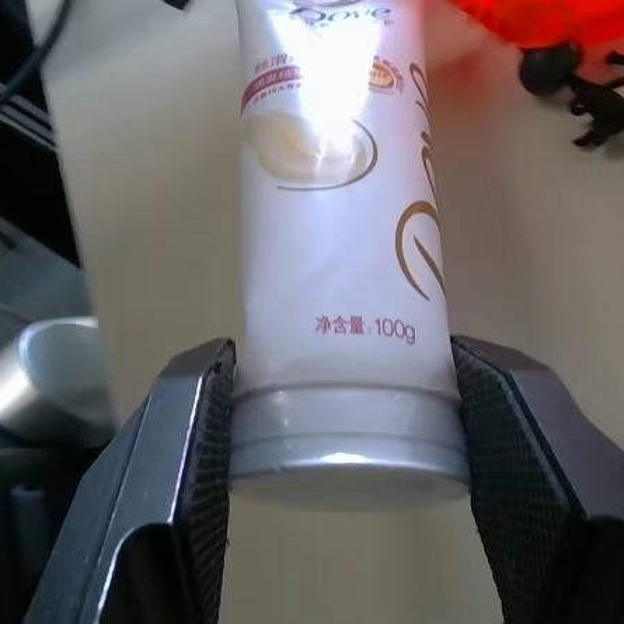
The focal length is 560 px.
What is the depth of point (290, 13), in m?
0.117
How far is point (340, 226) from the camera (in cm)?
9.5
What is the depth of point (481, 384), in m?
0.080
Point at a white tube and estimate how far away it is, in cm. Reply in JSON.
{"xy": [348, 397], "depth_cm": 8.0}
